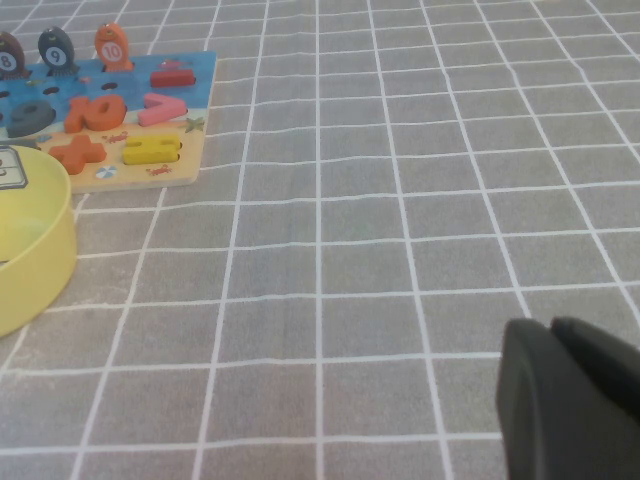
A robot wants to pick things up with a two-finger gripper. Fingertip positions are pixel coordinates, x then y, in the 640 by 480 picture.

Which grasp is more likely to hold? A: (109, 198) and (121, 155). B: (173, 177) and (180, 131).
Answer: B

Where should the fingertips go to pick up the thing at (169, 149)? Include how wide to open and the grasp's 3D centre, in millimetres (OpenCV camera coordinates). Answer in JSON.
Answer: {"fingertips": [[133, 183], [170, 131]], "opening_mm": 59, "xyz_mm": [-103, -59, 395]}

